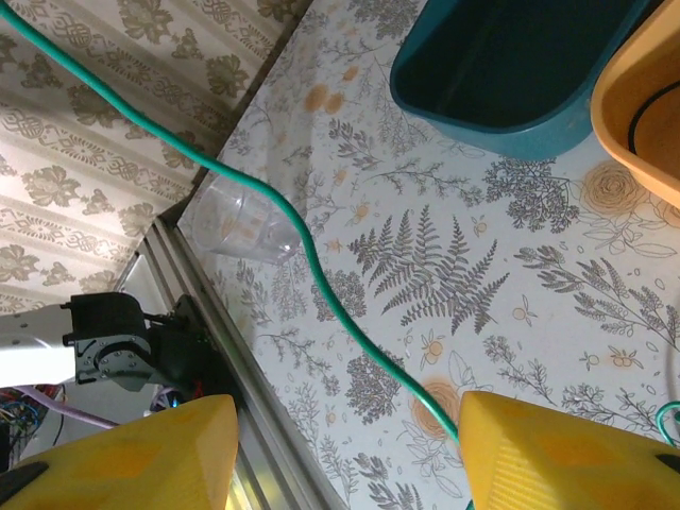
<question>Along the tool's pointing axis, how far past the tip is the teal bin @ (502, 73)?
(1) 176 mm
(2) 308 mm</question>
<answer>(2) 308 mm</answer>
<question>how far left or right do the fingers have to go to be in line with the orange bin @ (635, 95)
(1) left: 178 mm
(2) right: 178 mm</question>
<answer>(2) right: 178 mm</answer>
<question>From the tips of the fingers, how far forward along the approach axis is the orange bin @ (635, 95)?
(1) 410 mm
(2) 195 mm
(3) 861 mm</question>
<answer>(2) 195 mm</answer>
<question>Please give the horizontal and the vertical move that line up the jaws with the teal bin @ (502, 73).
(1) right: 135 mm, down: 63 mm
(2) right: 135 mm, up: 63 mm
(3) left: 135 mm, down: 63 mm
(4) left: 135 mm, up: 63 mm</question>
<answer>(2) right: 135 mm, up: 63 mm</answer>
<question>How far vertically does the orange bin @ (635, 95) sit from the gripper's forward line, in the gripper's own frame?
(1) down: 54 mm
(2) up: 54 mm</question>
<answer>(2) up: 54 mm</answer>
